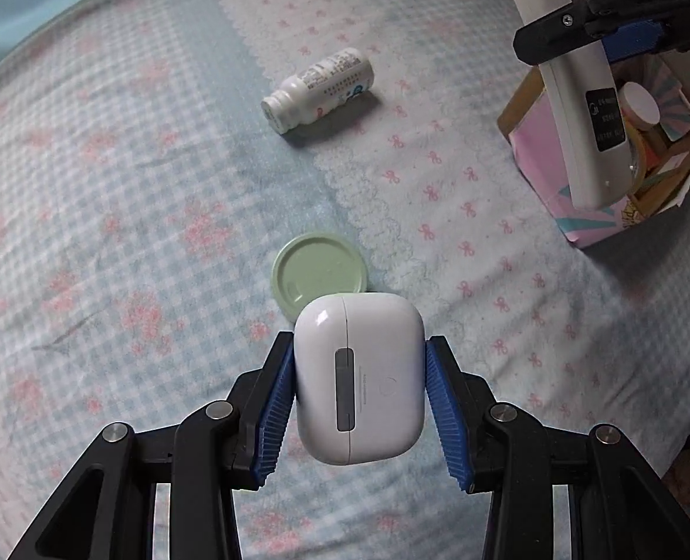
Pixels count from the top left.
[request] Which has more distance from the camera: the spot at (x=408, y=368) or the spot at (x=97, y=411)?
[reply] The spot at (x=97, y=411)
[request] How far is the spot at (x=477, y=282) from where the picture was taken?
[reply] 300 millimetres
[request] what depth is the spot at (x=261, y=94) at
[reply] 324 millimetres
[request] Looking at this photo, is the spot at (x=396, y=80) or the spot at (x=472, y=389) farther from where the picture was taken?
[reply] The spot at (x=396, y=80)
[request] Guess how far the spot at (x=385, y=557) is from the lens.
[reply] 234 millimetres
